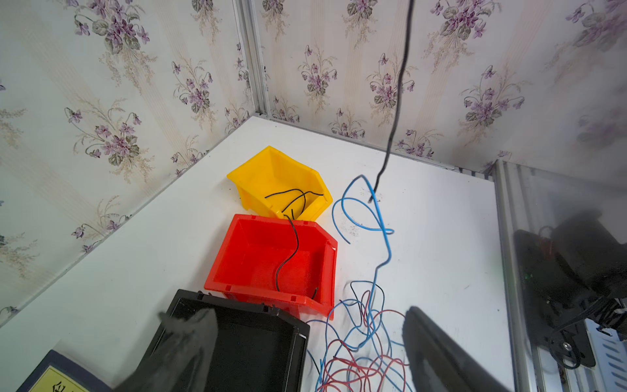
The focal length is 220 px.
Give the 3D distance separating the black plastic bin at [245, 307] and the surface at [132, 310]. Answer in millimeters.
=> approx. 214 mm
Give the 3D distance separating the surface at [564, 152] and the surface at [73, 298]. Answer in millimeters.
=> approx. 1029 mm
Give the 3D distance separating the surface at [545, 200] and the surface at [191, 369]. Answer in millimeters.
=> approx. 701 mm
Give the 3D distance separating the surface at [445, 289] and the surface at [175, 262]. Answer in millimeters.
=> approx. 475 mm
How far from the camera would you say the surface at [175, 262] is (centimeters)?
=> approx. 40.2 cm
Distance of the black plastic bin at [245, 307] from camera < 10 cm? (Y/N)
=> N
